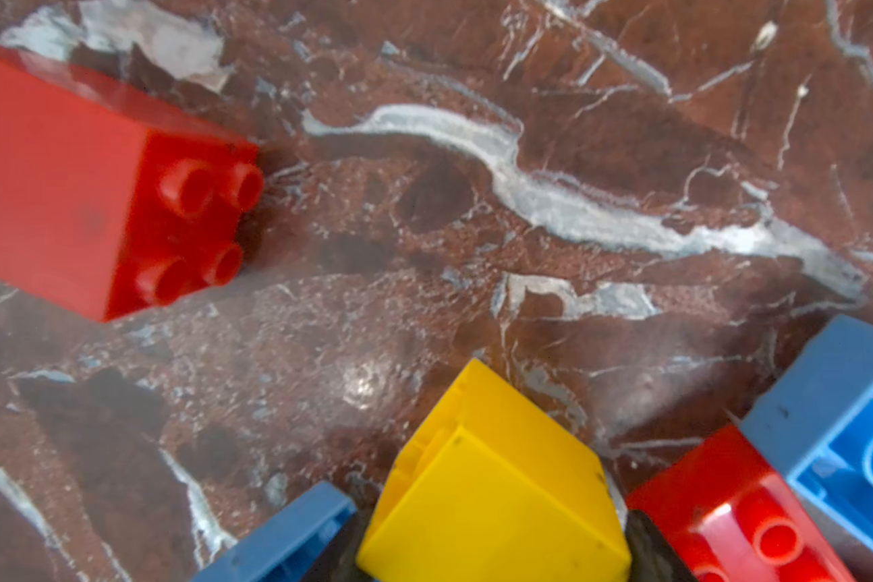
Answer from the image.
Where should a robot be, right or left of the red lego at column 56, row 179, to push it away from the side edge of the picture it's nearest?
left
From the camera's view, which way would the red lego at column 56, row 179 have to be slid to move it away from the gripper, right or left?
left
